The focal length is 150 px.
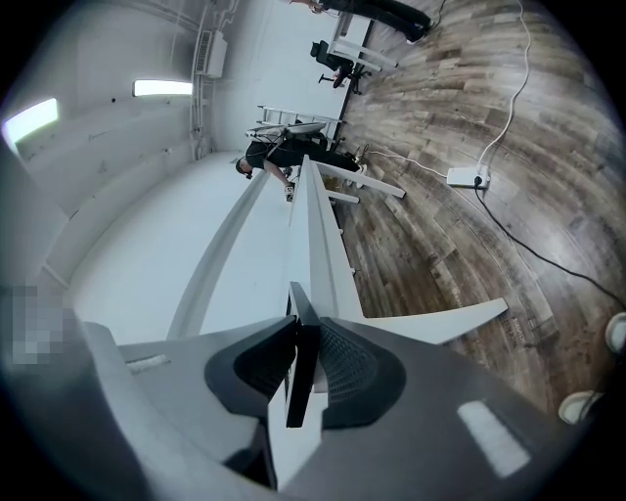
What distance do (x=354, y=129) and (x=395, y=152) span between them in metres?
1.33

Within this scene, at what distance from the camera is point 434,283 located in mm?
606

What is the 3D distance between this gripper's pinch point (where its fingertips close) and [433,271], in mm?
819

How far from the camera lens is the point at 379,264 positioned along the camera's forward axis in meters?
1.07

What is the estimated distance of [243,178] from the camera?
218.2cm

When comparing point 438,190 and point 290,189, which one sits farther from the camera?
point 290,189

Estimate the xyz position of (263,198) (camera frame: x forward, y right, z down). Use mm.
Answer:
(2119, -722, -752)

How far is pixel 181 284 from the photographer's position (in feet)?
2.97

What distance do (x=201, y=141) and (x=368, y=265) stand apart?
12.994ft

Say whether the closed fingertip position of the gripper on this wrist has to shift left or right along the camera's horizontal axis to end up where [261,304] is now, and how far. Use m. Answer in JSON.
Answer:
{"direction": "left", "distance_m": 0.385}

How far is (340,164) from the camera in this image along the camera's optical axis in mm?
1420

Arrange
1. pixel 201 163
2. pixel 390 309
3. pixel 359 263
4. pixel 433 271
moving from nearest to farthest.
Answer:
pixel 433 271, pixel 390 309, pixel 359 263, pixel 201 163

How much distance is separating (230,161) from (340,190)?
2.39 meters

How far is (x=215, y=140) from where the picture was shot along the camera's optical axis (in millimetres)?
2743

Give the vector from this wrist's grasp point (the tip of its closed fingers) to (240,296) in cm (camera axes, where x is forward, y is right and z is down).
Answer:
(98.8, -56.7, 33.6)

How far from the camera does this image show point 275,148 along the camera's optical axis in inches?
51.52

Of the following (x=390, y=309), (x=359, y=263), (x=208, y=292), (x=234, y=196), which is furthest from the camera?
(x=234, y=196)

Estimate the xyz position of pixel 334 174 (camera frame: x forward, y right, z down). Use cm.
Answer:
(84.9, 13.9, -45.0)

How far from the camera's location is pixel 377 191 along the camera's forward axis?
1.23 meters

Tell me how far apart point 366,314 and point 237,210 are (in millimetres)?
1815

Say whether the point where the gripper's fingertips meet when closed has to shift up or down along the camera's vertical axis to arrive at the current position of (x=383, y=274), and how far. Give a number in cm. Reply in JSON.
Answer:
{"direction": "down", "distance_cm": 14.0}

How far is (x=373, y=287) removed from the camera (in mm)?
1092

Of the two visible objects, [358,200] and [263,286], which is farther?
[358,200]

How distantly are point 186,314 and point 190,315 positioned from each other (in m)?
0.03

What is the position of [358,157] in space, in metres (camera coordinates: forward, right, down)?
(1.632, 0.588, -1.133)

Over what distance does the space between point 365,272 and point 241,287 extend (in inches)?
41.87

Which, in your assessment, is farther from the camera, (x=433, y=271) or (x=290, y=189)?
(x=290, y=189)
